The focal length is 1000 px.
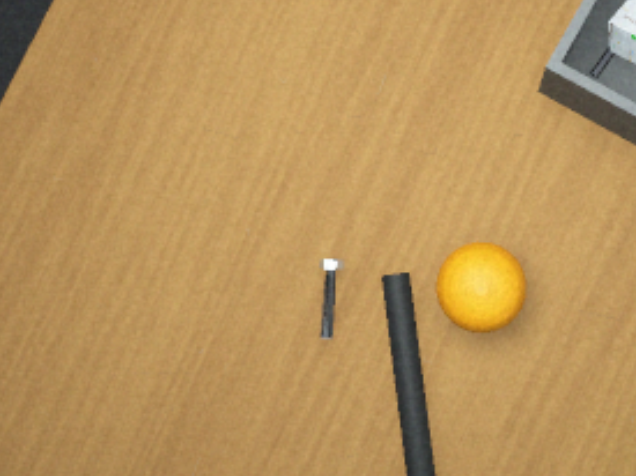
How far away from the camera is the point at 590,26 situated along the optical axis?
86.6 centimetres

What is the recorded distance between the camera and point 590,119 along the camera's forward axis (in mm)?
859

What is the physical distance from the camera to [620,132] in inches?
33.19

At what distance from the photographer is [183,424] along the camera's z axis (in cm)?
92.5

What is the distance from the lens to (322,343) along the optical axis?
90.5cm

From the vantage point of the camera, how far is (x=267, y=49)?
91.9 cm

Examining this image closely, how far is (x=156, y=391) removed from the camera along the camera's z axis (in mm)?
930

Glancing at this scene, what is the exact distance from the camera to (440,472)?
886 millimetres
